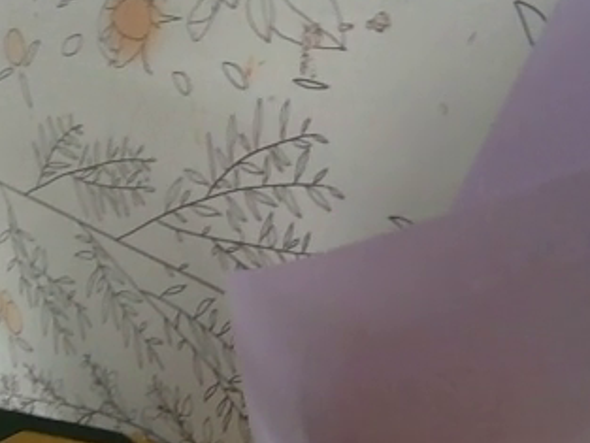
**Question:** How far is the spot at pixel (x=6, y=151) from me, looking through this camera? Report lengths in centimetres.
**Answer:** 20.8 cm

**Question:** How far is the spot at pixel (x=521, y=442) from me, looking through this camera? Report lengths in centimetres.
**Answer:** 10.7 cm

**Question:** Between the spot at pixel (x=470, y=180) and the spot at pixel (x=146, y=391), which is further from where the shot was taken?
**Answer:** the spot at pixel (x=146, y=391)

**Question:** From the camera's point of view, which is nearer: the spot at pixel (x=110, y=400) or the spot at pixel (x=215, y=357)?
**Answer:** the spot at pixel (x=215, y=357)

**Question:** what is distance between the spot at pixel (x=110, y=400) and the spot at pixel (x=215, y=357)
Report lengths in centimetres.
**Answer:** 4.5 cm

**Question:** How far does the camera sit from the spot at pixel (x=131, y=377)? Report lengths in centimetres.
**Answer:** 18.6 cm

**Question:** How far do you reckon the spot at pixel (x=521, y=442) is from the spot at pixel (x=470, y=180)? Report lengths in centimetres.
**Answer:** 4.1 cm

